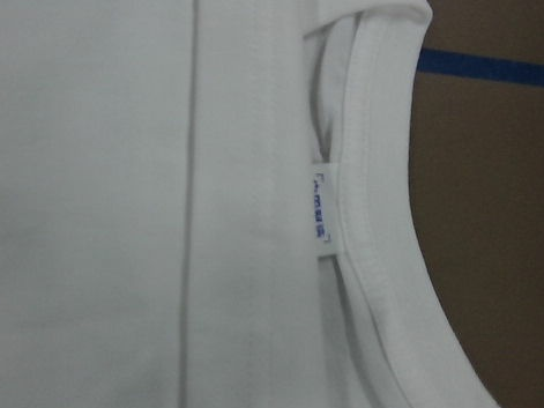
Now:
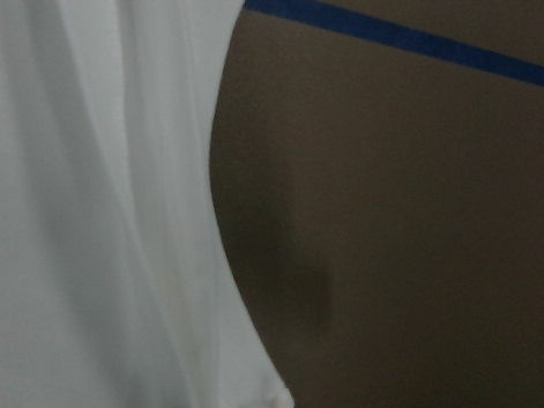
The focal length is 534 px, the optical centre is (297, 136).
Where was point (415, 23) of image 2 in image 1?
out of view
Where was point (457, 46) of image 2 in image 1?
out of view
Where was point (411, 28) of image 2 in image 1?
out of view
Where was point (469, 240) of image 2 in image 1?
out of view
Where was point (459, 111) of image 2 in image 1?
out of view
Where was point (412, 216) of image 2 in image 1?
out of view
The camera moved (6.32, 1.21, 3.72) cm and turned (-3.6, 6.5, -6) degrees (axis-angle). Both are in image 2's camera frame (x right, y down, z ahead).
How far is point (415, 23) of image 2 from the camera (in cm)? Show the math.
In image 1: out of view, so can't triangulate
Depth ≈ 21.9 cm
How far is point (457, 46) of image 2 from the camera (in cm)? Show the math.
In image 1: out of view, so can't triangulate
Depth ≈ 23.1 cm
